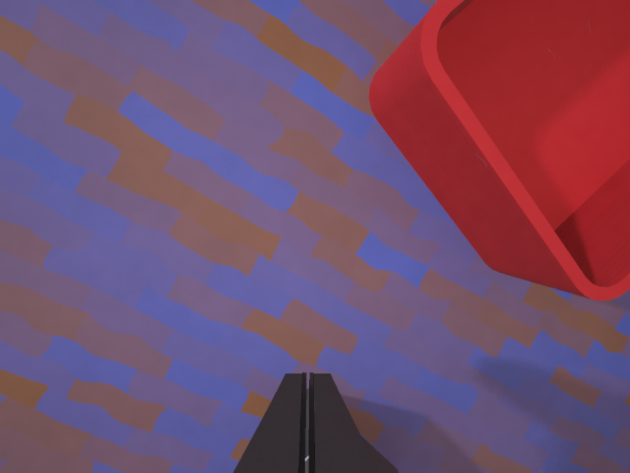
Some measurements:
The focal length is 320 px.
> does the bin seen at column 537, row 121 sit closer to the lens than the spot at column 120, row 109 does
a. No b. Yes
a
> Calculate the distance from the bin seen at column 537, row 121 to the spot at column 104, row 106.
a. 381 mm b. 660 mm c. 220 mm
c
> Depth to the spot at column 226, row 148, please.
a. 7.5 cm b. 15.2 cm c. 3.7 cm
b
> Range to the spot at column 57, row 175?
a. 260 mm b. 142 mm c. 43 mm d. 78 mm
b
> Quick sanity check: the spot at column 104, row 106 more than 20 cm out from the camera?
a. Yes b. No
b
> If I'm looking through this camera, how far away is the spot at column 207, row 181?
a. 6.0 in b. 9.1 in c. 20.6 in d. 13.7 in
a
